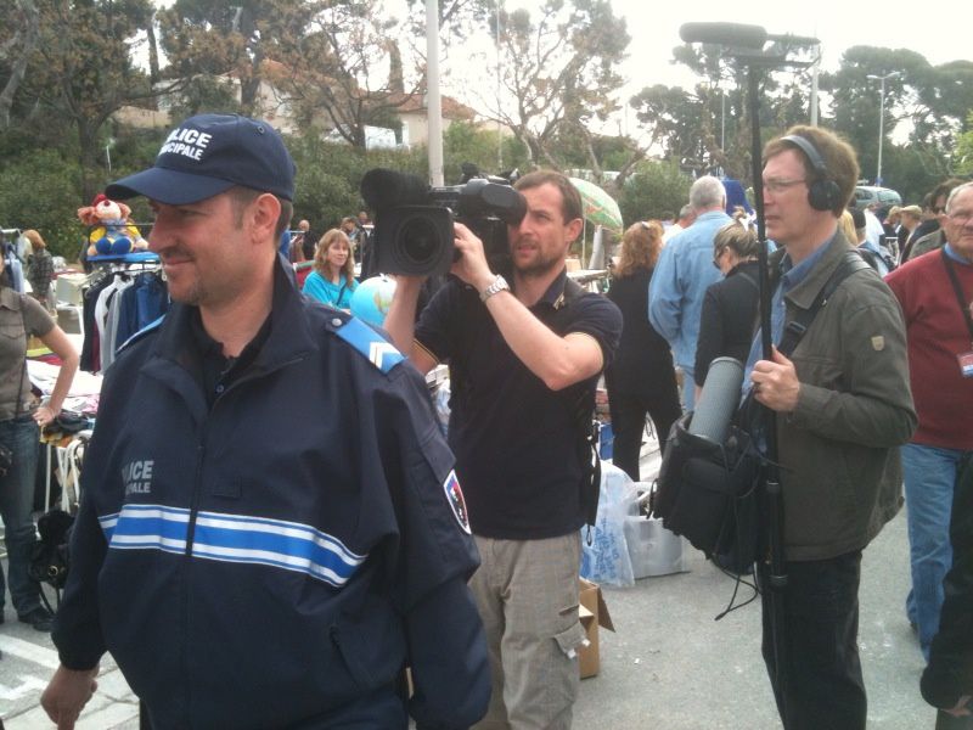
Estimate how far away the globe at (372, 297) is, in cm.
446.9
